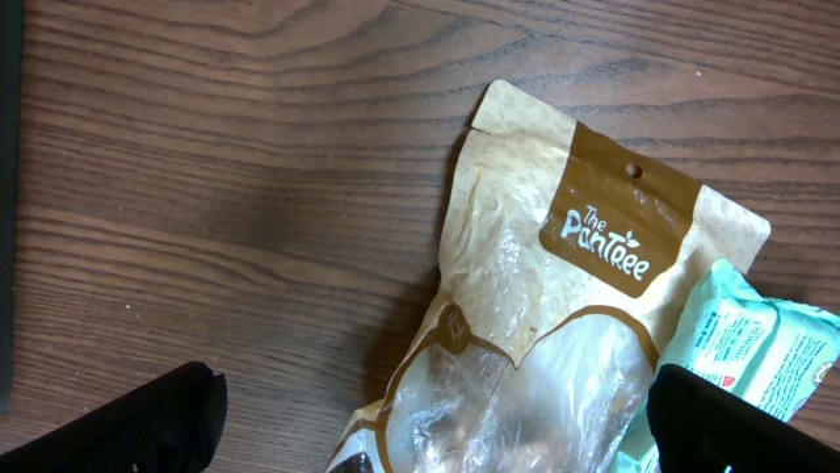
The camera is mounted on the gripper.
the teal wipes pack at pixel (754, 342) forward offset from the fingertips along the tool axis: 72 mm
finger-to-brown pouch at pixel (587, 234) gap: 118 mm
sideways alignment to the teal wipes pack at pixel (754, 342): right 143 mm
